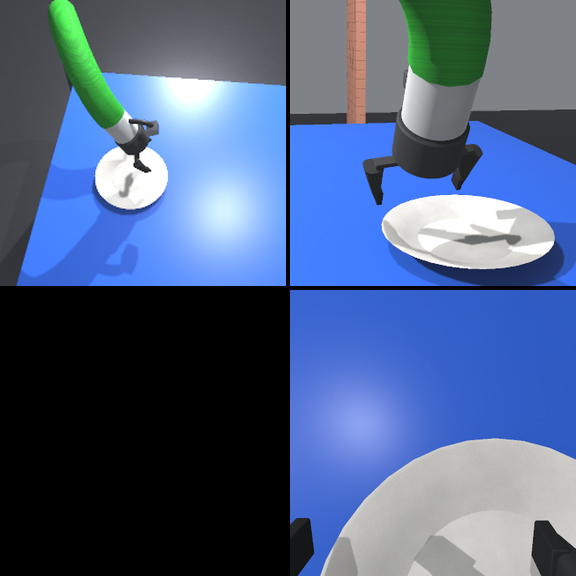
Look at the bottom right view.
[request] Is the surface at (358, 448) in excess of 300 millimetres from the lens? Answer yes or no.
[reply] no
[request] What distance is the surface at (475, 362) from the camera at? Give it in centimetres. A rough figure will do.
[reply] 21 centimetres
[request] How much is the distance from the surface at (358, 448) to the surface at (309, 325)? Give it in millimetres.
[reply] 113 millimetres
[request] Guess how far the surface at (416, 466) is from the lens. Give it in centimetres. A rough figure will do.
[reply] 16 centimetres
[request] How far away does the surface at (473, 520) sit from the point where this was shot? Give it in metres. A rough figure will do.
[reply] 0.17 metres
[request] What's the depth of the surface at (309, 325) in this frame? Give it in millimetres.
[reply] 212 millimetres
